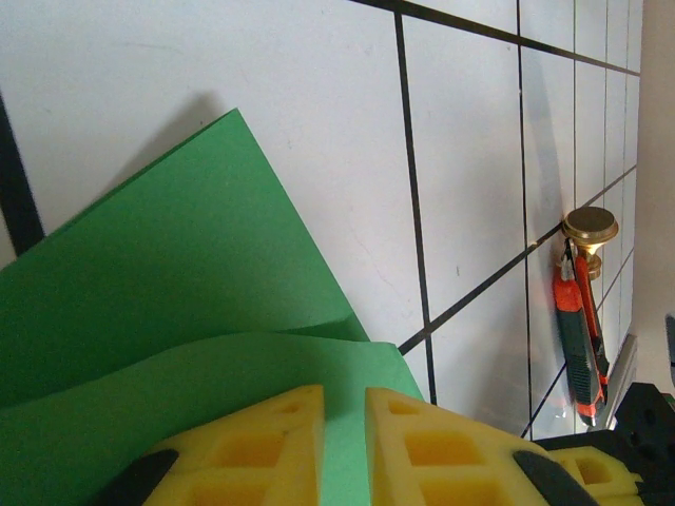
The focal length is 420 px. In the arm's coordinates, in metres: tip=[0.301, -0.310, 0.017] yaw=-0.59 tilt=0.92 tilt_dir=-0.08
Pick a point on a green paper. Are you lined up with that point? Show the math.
Green paper: pixel (69, 440)
Where the gripper would land if lowered vertically: (331, 403)
Error right in the picture: about -0.053 m
Error up in the picture: about 0.010 m, after correcting for the viewing angle (in raw pixels, the point is below the landing spot)
Picture right, in the arm's axes = (cos(yaw), sin(yaw)) = (cos(-0.59), sin(-0.59)) = (0.831, -0.556)
Picture up, in the arm's axes = (-sin(yaw), cos(yaw)) = (0.556, 0.831)
Move = error right * picture right + error up * picture up = -0.053 * (0.831, -0.556) + 0.010 * (0.556, 0.831) = (-0.038, 0.038) m
New position = tip + move = (0.301, -0.310) + (-0.038, 0.038) = (0.263, -0.272) m
Length of the move = sqrt((-0.038)^2 + 0.038^2) = 0.054 m
Lined up (within 0.02 m)? 0.054 >= 0.02, so no
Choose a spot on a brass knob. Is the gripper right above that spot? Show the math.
Brass knob: pixel (592, 227)
Where the gripper would land if lowered vertically: (331, 403)
Error right in the picture: about 0.212 m
Error up in the picture: about 0.042 m
Picture right, in the arm's axes = (cos(yaw), sin(yaw)) = (cos(-0.59), sin(-0.59)) = (0.831, -0.556)
Picture up, in the arm's axes = (-sin(yaw), cos(yaw)) = (0.556, 0.831)
Move = error right * picture right + error up * picture up = 0.212 * (0.831, -0.556) + 0.042 * (0.556, 0.831) = (0.200, -0.083) m
New position = tip + move = (0.301, -0.310) + (0.200, -0.083) = (0.501, -0.393) m
Length of the move = sqrt(0.200^2 + (-0.083)^2) = 0.217 m
Lined up (within 0.02 m)? 0.217 >= 0.02, so no
